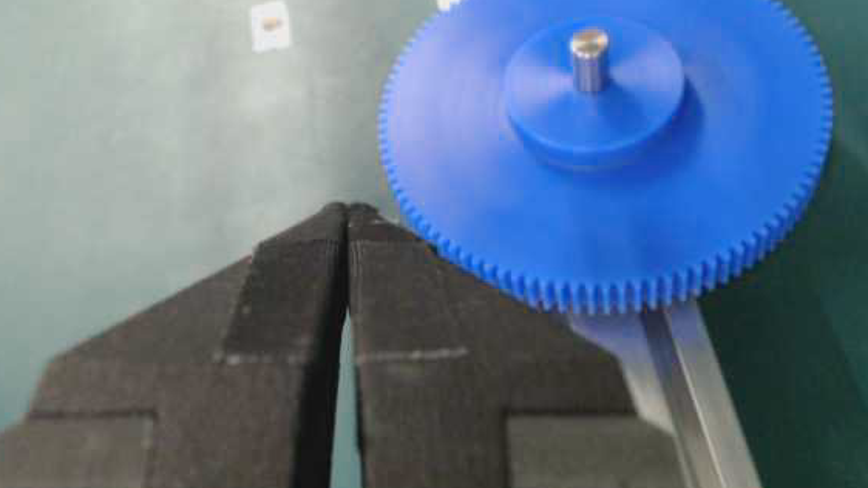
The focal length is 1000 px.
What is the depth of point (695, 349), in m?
0.305
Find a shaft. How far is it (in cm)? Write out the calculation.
Location: (590, 59)
Edge pixels: (583, 90), (592, 27)
Size in pixels = sqrt((592 - 583)**2 + (90 - 27)**2) = 64 px
True size ~ 2.1 cm
Depth = focal length * true size / size in pixels = 1000 * 2.1 / 64 = 32.8 cm
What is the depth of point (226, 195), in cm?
42.3
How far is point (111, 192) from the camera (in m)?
0.441
